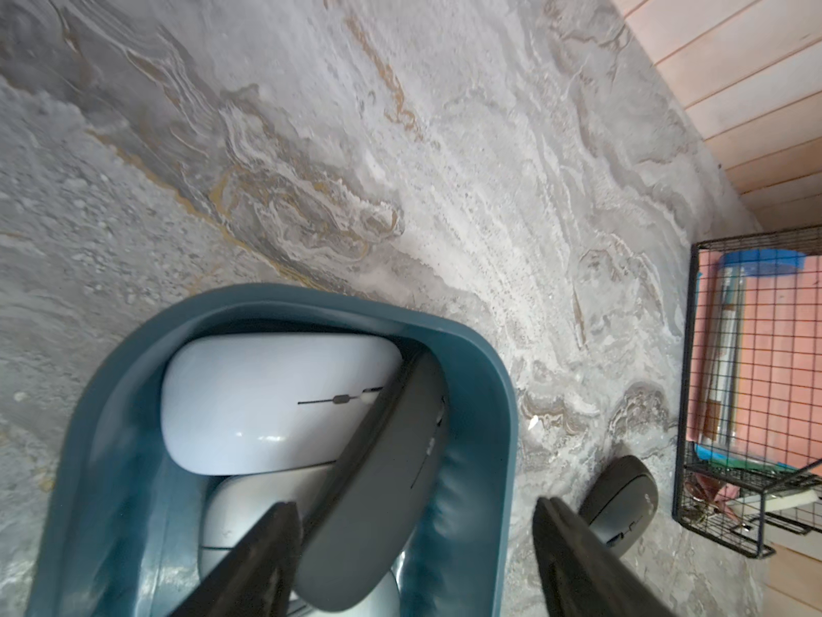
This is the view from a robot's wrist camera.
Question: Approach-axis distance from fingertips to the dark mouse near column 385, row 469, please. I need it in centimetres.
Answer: Looks like 3.9 centimetres.

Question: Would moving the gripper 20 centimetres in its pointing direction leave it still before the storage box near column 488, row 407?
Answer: No

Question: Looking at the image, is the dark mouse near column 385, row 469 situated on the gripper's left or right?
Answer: Confirmed: left.

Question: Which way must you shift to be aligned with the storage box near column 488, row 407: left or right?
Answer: Going by the photo, right.

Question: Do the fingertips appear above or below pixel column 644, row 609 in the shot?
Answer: The fingertips appear above pixel column 644, row 609 in the shot.

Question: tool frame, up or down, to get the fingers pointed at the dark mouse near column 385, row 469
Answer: In the tool frame, the vertical direction toward the dark mouse near column 385, row 469 is down.

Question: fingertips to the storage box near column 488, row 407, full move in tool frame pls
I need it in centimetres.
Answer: Move 3.7 centimetres to the right, 3.1 centimetres down and 7.5 centimetres forward.

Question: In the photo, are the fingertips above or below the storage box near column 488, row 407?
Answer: In the photo, the fingertips are below the storage box near column 488, row 407.

